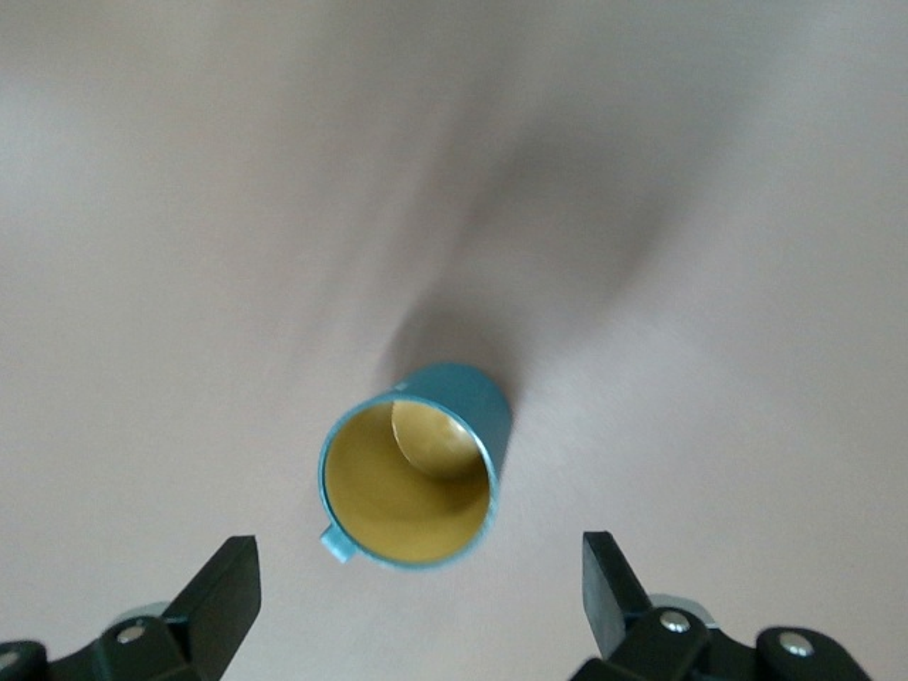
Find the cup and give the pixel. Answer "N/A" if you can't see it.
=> x=412, y=475
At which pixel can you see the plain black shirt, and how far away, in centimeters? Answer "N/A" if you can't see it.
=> N/A
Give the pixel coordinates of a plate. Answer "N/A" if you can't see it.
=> N/A
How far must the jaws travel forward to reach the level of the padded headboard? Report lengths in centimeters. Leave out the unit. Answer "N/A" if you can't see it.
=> N/A
